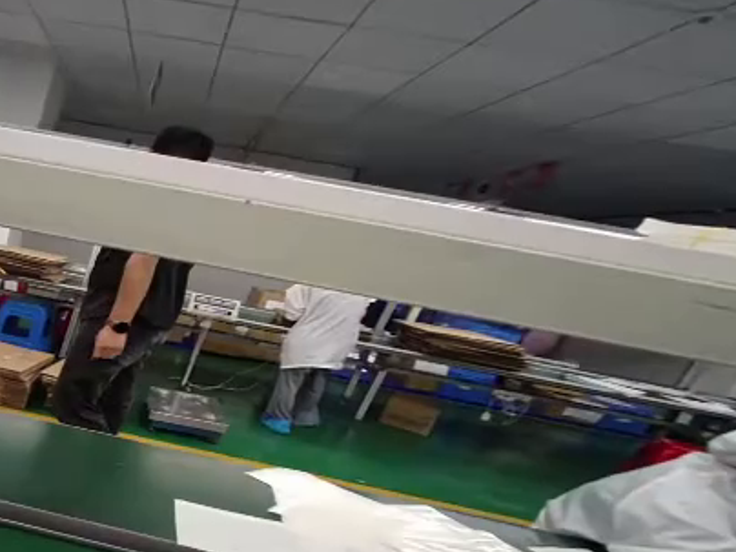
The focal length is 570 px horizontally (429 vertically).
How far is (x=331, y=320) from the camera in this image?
3695 millimetres

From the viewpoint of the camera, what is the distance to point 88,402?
1.619 m

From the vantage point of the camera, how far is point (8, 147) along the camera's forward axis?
0.759 ft

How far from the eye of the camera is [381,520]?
933 mm

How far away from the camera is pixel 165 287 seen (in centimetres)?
169.7

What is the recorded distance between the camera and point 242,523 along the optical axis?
752 mm
